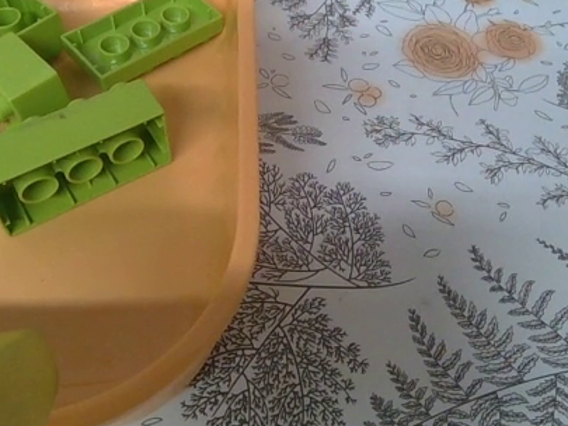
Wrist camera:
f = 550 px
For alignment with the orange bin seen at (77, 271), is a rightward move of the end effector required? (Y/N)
N
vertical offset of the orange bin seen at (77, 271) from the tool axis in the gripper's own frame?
down by 4.8 centimetres
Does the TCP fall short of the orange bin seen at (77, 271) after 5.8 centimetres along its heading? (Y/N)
Y
